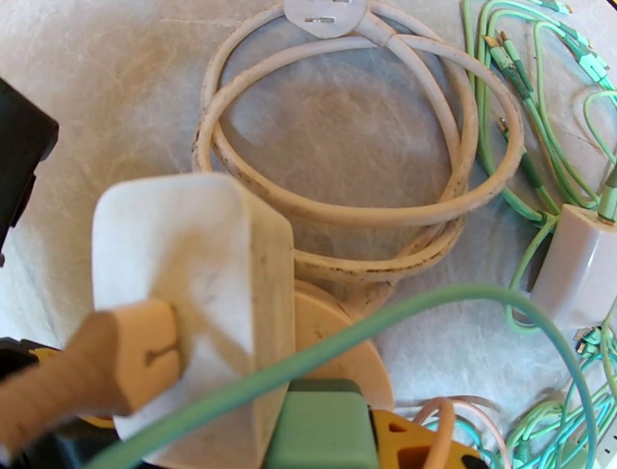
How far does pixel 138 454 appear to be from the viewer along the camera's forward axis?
38 mm

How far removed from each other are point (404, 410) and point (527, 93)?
6.65 inches

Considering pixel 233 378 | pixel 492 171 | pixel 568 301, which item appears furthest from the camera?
pixel 492 171

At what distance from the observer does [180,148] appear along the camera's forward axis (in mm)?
132

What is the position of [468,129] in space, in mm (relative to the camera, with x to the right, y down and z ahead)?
(69, -46, 125)

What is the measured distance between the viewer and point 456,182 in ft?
0.406

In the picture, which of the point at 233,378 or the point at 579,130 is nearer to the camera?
the point at 233,378

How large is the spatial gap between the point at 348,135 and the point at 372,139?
0.034 ft

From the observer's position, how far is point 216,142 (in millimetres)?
127

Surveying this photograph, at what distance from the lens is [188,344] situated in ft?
0.165

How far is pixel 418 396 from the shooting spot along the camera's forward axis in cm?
13.3

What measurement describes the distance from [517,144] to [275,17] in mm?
125

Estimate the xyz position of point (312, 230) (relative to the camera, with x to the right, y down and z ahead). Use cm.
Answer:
(0.2, -0.1, 13.3)

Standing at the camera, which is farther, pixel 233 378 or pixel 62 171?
pixel 62 171

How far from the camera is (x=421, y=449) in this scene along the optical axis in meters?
0.063

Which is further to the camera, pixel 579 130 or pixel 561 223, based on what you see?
pixel 579 130

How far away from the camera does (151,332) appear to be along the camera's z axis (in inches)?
1.77

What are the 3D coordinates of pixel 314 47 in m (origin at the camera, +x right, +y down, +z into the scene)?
(0.002, -0.084, 0.130)

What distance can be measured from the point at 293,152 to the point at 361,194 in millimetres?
33

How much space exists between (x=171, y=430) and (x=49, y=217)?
154mm

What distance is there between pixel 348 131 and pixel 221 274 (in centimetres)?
10.0

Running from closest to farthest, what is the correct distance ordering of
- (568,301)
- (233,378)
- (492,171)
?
(233,378) → (568,301) → (492,171)

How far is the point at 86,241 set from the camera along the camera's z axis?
13.2 cm
